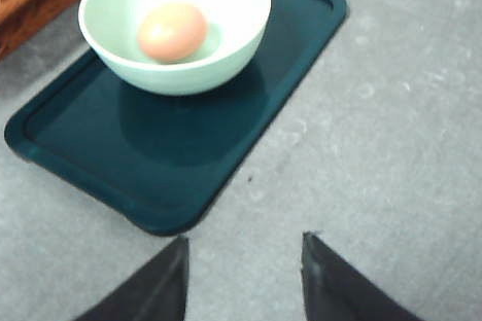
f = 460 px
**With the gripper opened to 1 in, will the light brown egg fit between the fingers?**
No

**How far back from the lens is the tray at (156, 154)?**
About 12.8 in

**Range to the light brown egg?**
About 13.6 in

